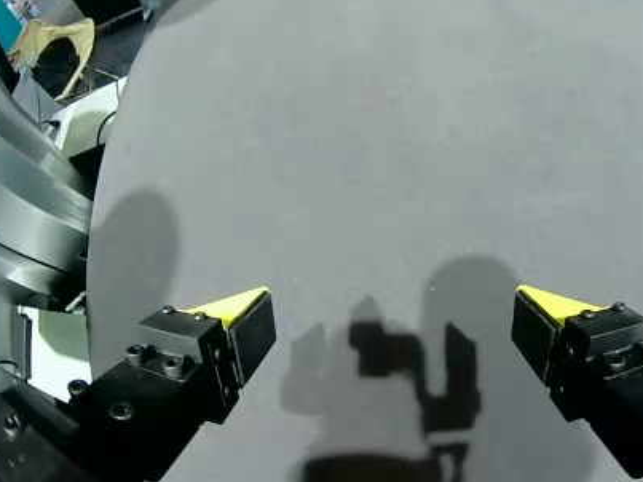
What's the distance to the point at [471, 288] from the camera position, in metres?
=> about 0.223 metres
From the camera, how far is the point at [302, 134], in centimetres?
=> about 29.1 centimetres
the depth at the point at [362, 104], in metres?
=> about 0.284 metres
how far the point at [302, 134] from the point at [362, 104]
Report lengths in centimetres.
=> about 6.1 centimetres
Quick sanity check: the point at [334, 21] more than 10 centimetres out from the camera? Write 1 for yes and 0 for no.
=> 1
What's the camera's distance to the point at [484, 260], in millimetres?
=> about 225 millimetres
